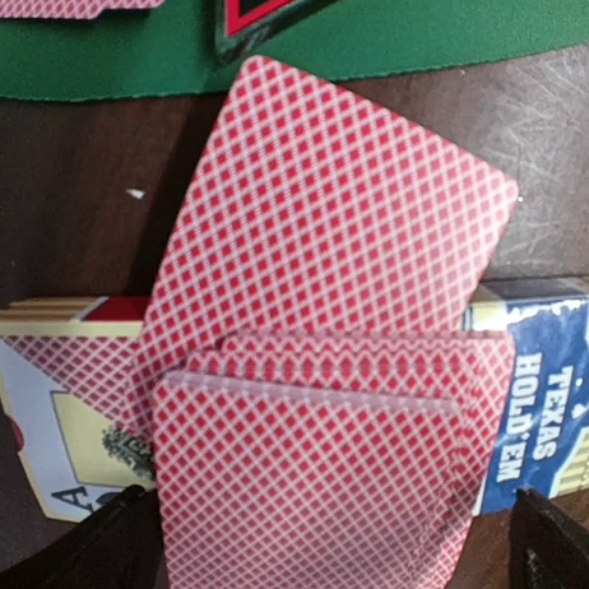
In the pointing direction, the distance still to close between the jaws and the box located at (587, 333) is 0.02 meters.
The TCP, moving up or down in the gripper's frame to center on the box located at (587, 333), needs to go 0.04 meters up.
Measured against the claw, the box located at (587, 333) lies right.
